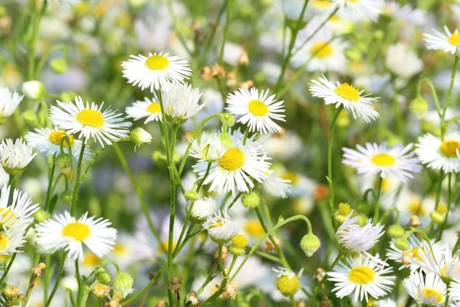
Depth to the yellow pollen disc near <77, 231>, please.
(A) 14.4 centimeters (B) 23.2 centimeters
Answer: (B)
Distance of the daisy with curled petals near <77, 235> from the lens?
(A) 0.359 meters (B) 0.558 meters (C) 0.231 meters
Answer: (C)
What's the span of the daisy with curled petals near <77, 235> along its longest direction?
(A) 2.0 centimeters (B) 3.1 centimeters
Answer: (A)
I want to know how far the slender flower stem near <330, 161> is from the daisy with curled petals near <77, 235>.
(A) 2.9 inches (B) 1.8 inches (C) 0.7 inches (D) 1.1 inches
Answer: (A)
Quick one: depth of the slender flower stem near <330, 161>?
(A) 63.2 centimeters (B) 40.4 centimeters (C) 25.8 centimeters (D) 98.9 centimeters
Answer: (C)
